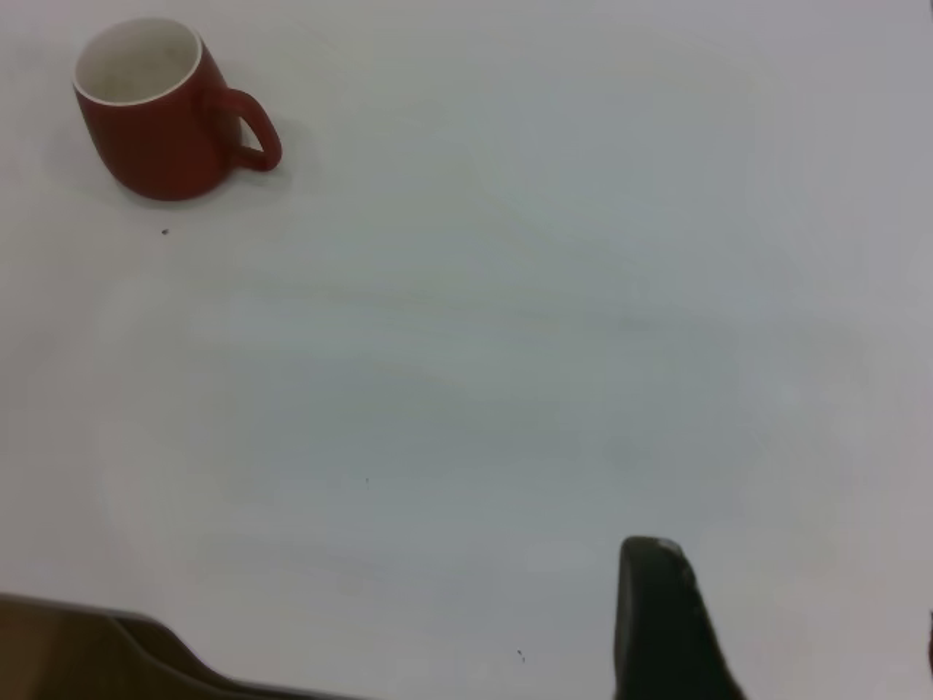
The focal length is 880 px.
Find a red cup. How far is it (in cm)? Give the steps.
Pixel: (161, 110)
Edge pixels: (91, 133), (225, 85)
Size in pixels = √((225 - 91)² + (133 - 85)²) = 142 px
Physical size ≈ 8.9 cm
Distance = focal length × physical size / size in pixels = 880 × 8.9 / 142 = 55.2 cm
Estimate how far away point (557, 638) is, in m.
0.456
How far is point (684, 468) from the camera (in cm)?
49.8
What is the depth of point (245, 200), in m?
0.605
